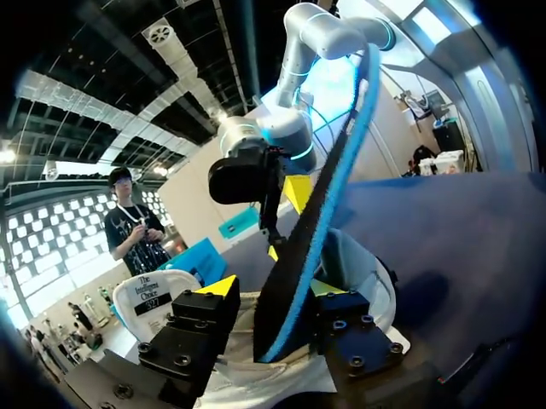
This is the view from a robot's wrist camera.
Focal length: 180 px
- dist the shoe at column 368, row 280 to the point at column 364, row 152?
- My estimate is 8.3 feet.
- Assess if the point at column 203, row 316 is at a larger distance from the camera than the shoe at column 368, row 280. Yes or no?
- No
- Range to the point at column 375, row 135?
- The point at column 375, row 135 sits about 6.9 feet away.
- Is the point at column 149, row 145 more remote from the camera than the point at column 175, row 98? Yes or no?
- Yes
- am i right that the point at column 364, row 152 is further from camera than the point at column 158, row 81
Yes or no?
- No
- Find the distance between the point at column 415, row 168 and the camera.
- Estimated at 6.0 feet.
